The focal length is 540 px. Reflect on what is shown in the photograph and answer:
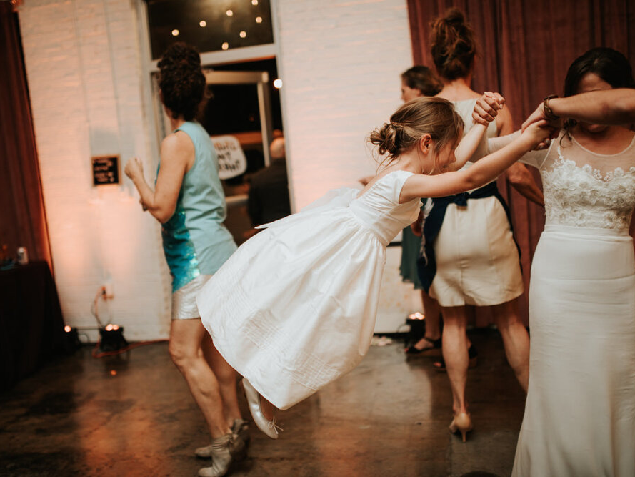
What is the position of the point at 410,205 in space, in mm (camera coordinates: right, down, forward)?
(320, -113, 1859)

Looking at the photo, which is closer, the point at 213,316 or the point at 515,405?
the point at 213,316

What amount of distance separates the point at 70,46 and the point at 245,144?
170 cm

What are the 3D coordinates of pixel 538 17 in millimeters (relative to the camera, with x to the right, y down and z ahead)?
(1555, -1552, 3810)

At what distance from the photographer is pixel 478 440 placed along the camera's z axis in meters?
2.58

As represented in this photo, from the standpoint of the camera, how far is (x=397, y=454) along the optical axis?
8.33 ft

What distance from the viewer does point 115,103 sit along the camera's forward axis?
4.49 m

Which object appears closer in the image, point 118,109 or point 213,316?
point 213,316

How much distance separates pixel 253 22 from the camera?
4359 mm

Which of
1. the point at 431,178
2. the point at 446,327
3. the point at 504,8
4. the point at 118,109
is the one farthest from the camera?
the point at 118,109

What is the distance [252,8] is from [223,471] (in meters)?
3.51

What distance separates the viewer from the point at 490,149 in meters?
2.09

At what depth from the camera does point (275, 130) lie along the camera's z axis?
14.9 feet

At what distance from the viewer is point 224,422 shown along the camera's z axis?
248 cm

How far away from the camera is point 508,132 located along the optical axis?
8.05 feet

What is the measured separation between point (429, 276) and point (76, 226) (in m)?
3.41

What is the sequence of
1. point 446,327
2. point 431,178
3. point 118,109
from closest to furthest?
point 431,178, point 446,327, point 118,109

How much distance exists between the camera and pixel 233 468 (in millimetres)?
2526

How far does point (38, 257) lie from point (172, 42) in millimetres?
2228

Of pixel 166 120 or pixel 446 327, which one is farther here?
pixel 166 120

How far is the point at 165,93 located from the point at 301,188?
6.63 ft

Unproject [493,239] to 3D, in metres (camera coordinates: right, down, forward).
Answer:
(0.81, 0.00, 2.48)

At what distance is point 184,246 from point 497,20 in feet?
9.38
